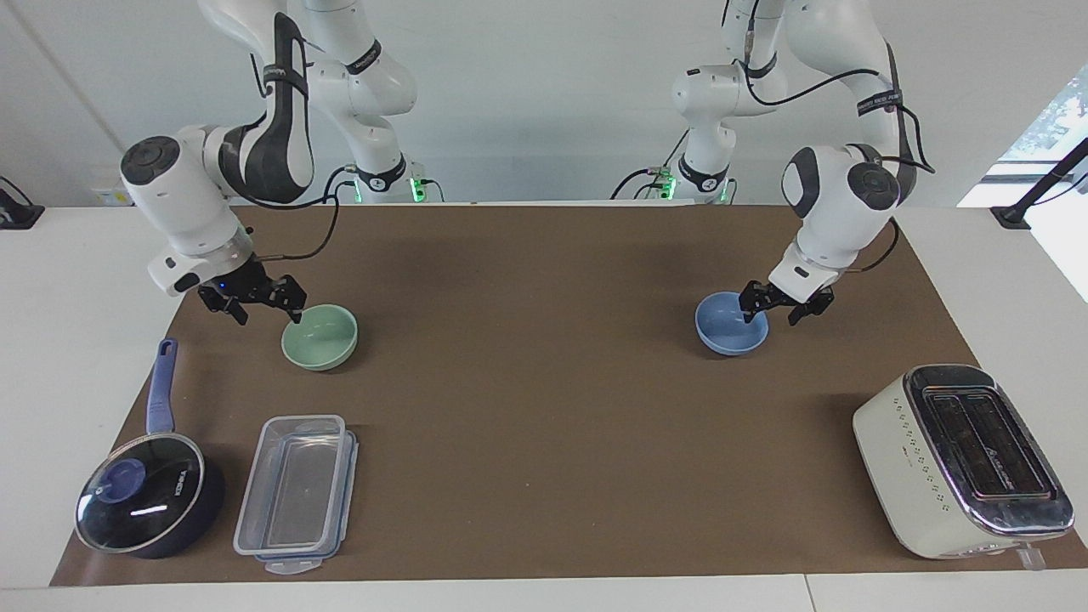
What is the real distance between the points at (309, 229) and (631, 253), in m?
0.734
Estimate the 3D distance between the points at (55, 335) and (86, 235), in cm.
27.5
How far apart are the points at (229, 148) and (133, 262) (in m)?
0.663
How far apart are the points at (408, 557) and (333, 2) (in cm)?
96.1
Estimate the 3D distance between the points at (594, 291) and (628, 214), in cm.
25.2
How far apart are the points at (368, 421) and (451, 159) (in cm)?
122.1
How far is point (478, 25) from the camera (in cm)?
151.8
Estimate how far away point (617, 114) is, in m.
1.773
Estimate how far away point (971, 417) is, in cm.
76.8
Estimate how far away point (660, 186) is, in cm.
144.6
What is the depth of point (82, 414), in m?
0.919
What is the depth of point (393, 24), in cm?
149.8
